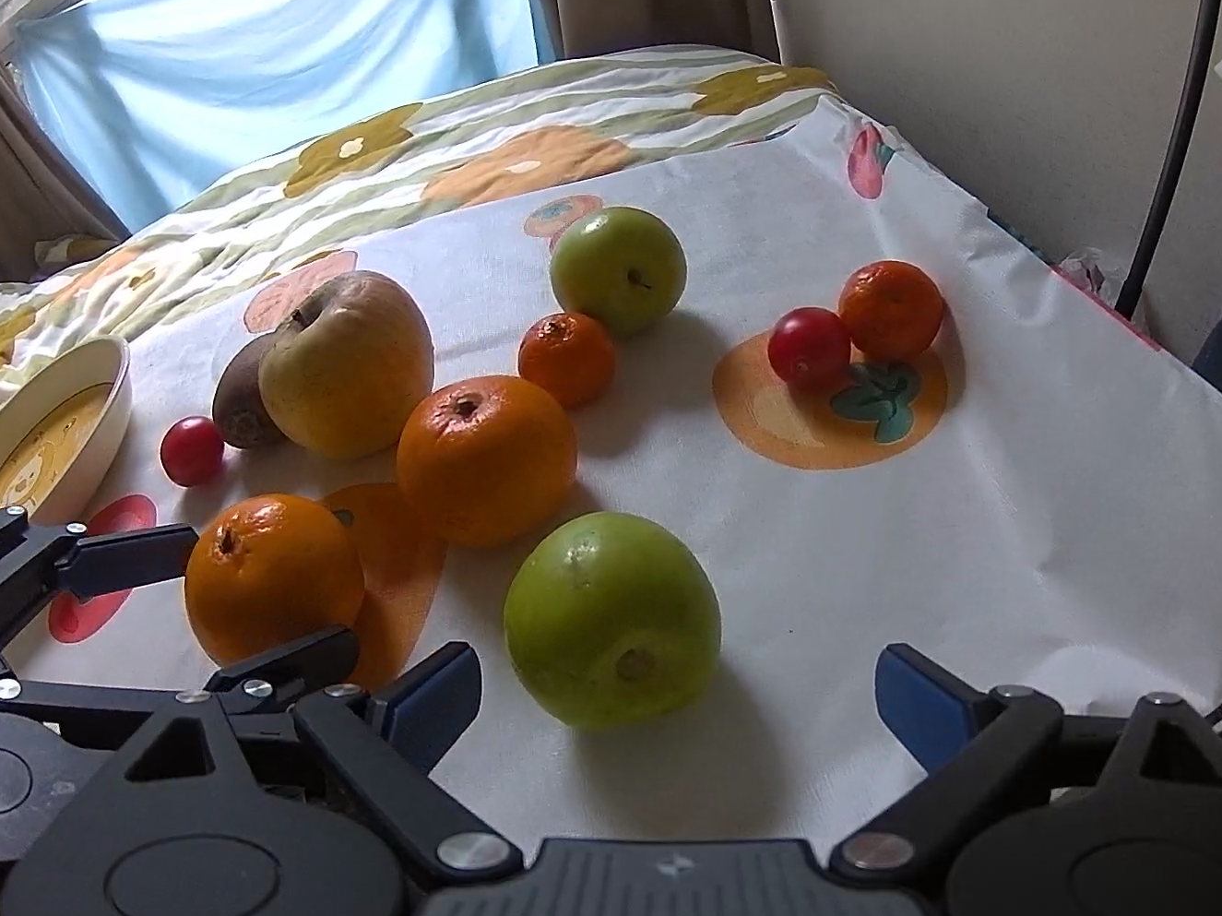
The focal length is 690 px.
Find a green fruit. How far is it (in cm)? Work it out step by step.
Position in the image: (614, 606)
Edge pixels: (509, 653), (710, 585)
Size in the image = √((710 − 509)² + (653 − 585)²) = 212 px
True size ≈ 5.0 cm
Distance = focal length × true size ÷ size in the image = 690 × 5.0 ÷ 212 = 16.3 cm
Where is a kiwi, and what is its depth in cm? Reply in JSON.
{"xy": [240, 414], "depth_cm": 25.0}
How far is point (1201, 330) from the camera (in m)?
0.570
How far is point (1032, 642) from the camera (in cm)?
17.0
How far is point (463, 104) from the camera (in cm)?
104.8
